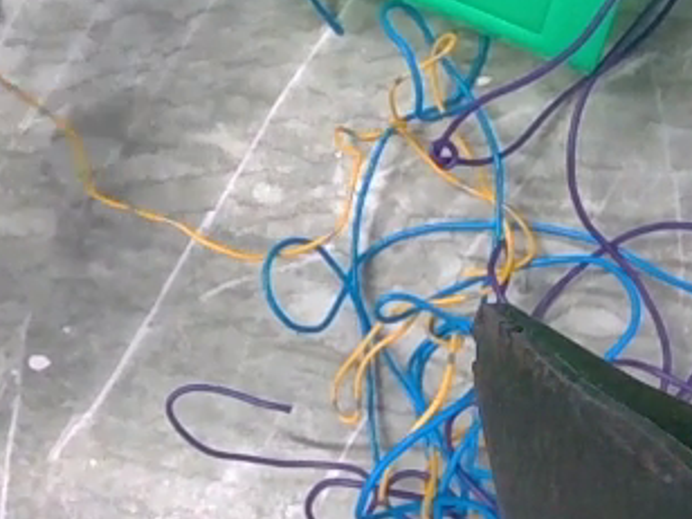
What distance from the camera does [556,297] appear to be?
285mm

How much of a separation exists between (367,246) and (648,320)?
3.17 inches

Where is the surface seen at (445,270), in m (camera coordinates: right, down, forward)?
(0.028, 0.003, 0.292)

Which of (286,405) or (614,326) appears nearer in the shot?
(614,326)

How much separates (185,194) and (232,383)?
0.062m

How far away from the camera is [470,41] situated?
0.292m

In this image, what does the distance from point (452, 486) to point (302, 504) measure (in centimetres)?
4.6

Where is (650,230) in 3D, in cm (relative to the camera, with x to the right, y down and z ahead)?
(7.8, -0.8, 26.4)

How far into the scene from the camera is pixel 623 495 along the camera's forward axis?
0.096 metres

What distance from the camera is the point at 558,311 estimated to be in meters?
0.284

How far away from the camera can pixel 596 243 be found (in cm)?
28.2

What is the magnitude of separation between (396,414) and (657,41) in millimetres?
129

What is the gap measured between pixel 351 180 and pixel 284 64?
0.044 metres

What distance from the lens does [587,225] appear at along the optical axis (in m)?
0.272

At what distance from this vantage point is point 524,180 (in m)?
0.287

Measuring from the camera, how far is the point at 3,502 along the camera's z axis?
32.6cm

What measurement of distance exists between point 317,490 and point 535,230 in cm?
10.1

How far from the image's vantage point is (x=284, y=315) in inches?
11.95

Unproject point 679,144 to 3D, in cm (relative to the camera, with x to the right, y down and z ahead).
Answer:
(9.0, -3.2, 27.7)
